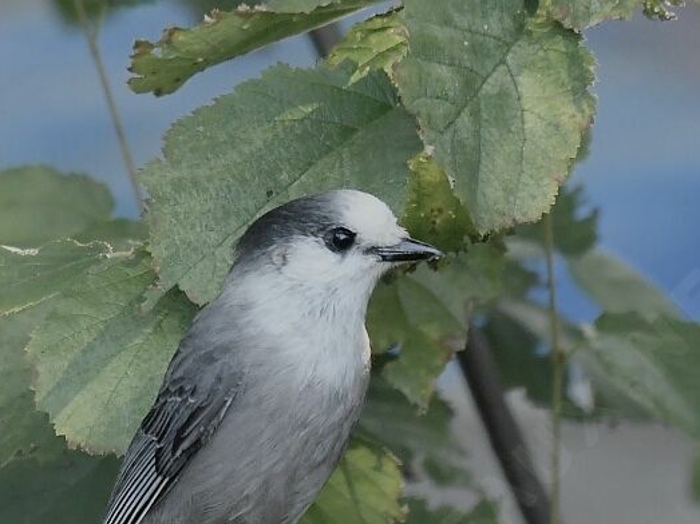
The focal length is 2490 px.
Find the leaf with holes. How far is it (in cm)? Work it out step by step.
Pixel: (269, 163)
Edges: (149, 226), (395, 95)
Apparent span = sqrt((395 - 149)**2 + (226 - 95)**2) = 279 px
Real span ~ 9.4 cm
Distance from the camera = focal length * real span / apparent span = 2490 * 9.4 / 279 = 83.9 cm
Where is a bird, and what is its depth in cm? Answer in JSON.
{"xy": [216, 468], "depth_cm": 98.5}
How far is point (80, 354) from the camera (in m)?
0.828
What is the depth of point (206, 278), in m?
0.819
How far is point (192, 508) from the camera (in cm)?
99.1
